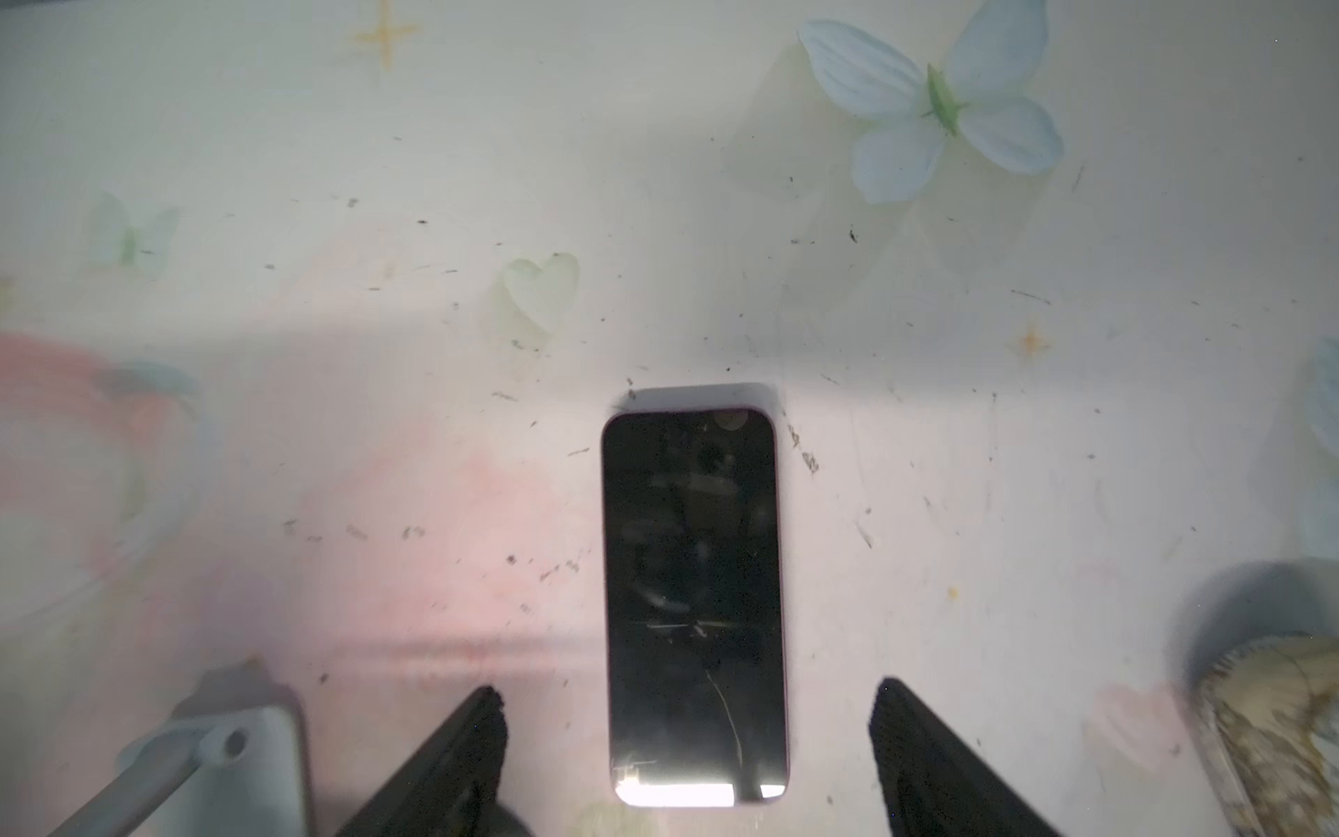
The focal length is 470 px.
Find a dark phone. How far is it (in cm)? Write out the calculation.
Pixel: (690, 466)
Edge pixels: (606, 611), (780, 605)
Size in pixels = √((780 - 606)² + (611 - 605)²) = 174 px
Actual size ≈ 7.0 cm
Distance from the camera = focal length × actual size / size in pixels = 470 × 7.0 / 174 = 18.9 cm
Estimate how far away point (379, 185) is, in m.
0.214
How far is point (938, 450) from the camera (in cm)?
19.6
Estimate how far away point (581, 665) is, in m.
0.198
